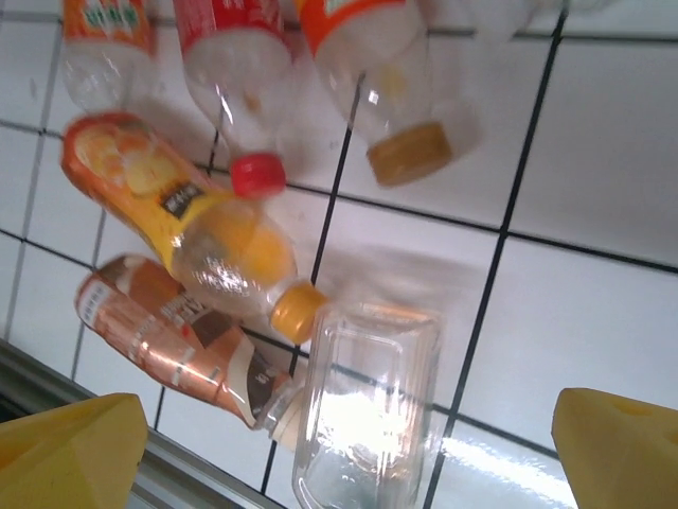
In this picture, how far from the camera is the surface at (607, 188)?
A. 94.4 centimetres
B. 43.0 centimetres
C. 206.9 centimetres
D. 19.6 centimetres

D. 19.6 centimetres

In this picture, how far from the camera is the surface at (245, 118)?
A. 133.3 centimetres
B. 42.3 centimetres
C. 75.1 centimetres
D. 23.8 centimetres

D. 23.8 centimetres

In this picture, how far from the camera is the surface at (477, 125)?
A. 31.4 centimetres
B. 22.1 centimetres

B. 22.1 centimetres

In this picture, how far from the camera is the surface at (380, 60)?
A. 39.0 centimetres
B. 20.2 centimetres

B. 20.2 centimetres

